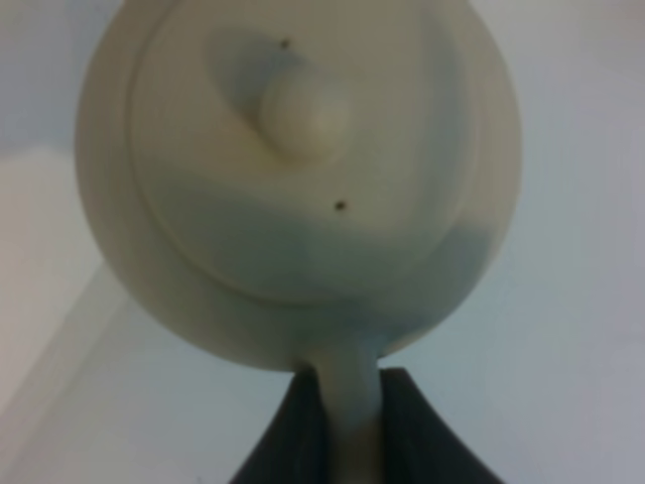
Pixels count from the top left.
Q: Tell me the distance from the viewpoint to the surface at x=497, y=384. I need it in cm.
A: approximately 32.4 centimeters
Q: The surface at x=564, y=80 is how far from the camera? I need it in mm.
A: approximately 282 millimeters
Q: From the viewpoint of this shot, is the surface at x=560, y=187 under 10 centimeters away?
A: no
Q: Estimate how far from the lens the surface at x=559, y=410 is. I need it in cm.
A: approximately 32.4 centimeters
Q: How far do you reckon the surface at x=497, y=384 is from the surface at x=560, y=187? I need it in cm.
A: approximately 10.7 centimeters
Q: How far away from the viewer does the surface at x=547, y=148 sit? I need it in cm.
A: approximately 29.1 centimeters
